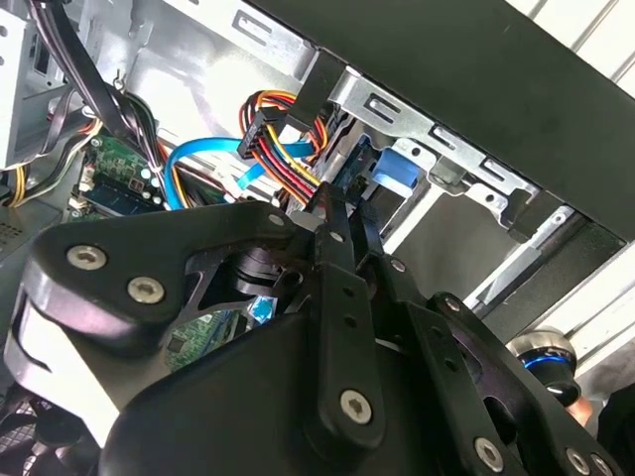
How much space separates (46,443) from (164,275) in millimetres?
353

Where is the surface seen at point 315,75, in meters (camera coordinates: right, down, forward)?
(0.000, -0.050, 0.123)

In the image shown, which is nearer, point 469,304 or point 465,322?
point 465,322

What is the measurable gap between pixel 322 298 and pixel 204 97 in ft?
0.835

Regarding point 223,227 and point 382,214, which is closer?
point 223,227

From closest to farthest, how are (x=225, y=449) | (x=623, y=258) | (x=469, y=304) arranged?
(x=225, y=449)
(x=469, y=304)
(x=623, y=258)

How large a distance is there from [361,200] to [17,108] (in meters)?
0.134

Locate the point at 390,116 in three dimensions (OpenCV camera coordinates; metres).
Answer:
(0.024, -0.039, 0.128)

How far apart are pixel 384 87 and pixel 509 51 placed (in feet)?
0.120

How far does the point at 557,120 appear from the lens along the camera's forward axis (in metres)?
0.122

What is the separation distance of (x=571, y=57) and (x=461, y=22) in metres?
0.034

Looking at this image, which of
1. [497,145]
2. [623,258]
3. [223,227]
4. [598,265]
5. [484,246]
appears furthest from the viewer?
[623,258]

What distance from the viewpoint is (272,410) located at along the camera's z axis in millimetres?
64

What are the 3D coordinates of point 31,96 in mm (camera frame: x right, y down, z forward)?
(-152, -75, 208)

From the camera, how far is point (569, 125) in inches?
4.81

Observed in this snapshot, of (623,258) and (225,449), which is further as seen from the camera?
(623,258)

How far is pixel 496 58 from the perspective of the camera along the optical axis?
0.113 metres

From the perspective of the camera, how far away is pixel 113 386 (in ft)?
0.201

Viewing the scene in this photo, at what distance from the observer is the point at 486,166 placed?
136 mm

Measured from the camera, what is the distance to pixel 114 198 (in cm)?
30.2

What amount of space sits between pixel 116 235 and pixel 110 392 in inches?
1.18

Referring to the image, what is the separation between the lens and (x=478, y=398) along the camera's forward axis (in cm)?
7.8

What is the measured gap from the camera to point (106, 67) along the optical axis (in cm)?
22.7
